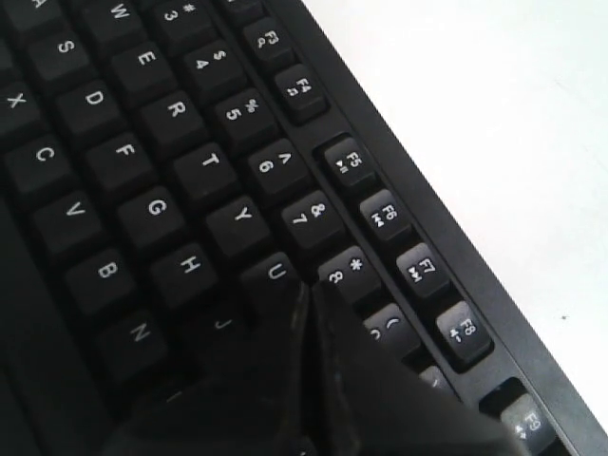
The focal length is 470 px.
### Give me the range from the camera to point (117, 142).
13.3 centimeters

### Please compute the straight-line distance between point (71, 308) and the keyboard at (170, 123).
5.7 centimeters

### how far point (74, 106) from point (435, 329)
11.9 centimeters

